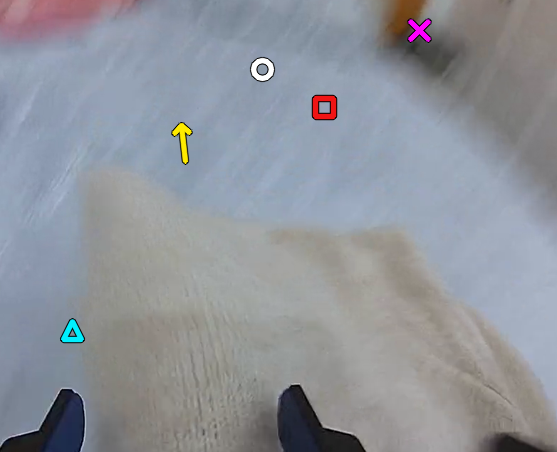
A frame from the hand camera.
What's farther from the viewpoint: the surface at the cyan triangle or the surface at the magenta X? The surface at the magenta X
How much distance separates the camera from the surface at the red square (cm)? ~85.7 centimetres
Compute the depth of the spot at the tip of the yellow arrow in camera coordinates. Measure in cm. ~61.4 centimetres
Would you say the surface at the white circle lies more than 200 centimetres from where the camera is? No
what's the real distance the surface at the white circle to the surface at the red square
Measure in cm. ~18.3 centimetres
